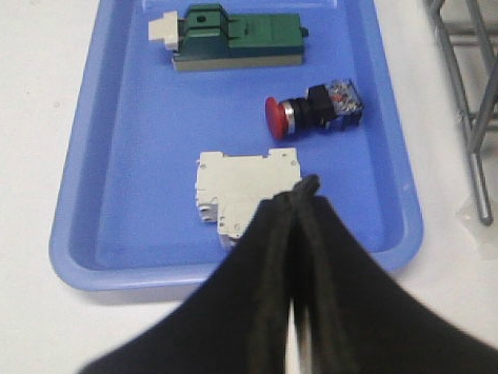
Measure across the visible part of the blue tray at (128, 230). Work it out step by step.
Real span ~ 25.9 cm
Edges: (73, 129), (395, 108)
Span in the image = sqrt((395 - 73)**2 + (129 - 108)**2) = 323 px
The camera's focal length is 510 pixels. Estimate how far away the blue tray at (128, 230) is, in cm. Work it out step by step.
Depth = focal length * real span / span in the image = 510 * 25.9 / 323 = 40.9 cm
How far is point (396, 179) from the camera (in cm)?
39.1
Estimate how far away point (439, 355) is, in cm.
6.1
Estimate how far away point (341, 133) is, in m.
0.44
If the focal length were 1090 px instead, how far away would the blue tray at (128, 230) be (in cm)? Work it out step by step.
Depth = focal length * real span / span in the image = 1090 * 25.9 / 323 = 87.4 cm
